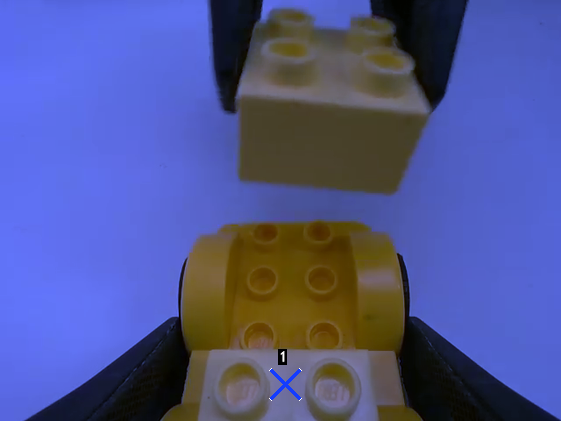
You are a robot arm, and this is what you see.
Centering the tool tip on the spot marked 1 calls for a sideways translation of 1mm left.
